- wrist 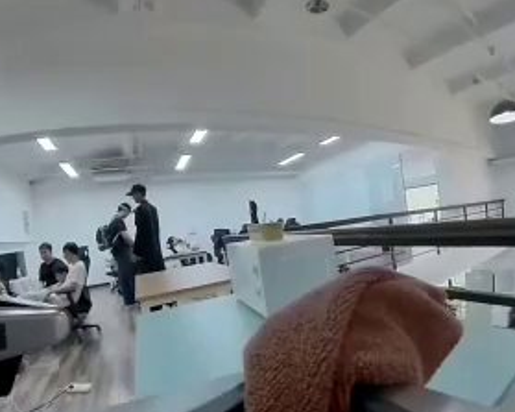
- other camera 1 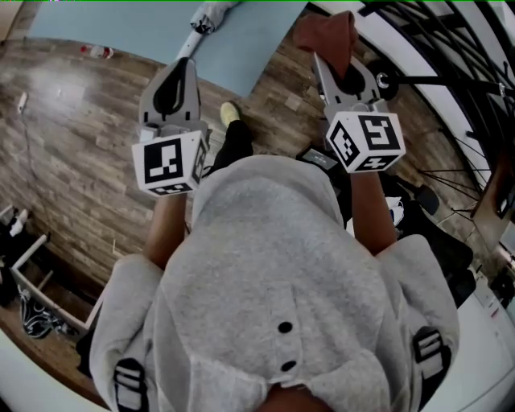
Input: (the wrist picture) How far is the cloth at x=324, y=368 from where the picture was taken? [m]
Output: 0.07
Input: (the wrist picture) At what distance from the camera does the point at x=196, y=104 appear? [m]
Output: 2.88
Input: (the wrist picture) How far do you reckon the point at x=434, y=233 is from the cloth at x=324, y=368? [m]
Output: 0.88
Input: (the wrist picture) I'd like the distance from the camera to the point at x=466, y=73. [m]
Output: 3.86
